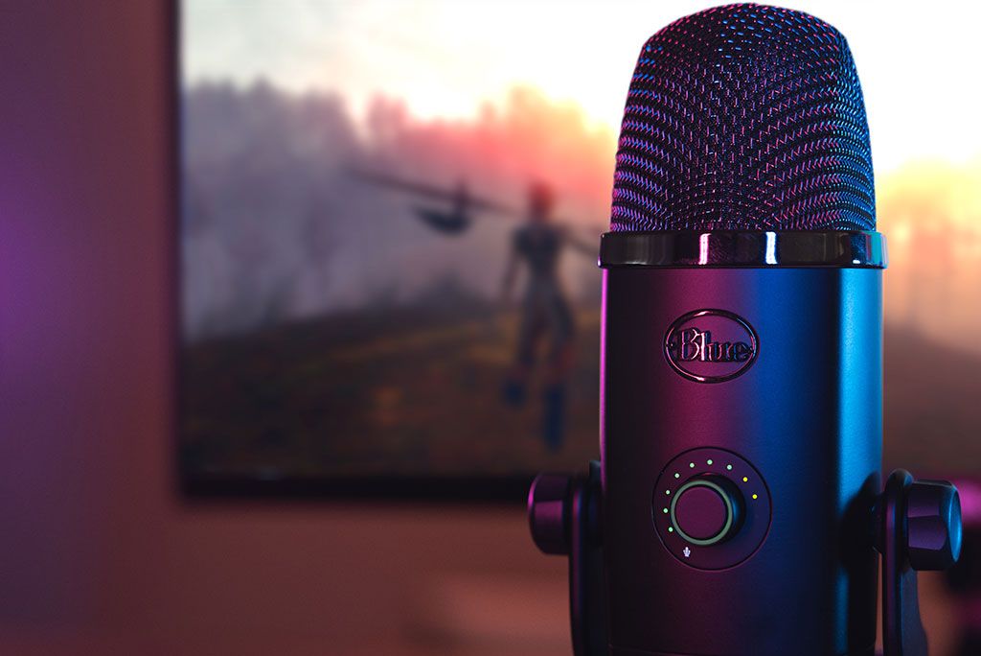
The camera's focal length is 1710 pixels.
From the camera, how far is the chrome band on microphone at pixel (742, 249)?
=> approx. 17.4 inches
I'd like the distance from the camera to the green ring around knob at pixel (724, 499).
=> approx. 17.3 inches
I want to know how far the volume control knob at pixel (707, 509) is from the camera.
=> approx. 17.3 inches
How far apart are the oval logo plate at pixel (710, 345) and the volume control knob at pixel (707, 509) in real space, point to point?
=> approx. 1.7 inches
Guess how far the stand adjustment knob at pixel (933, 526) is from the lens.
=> approx. 17.1 inches
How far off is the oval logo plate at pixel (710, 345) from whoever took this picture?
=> approx. 17.3 inches
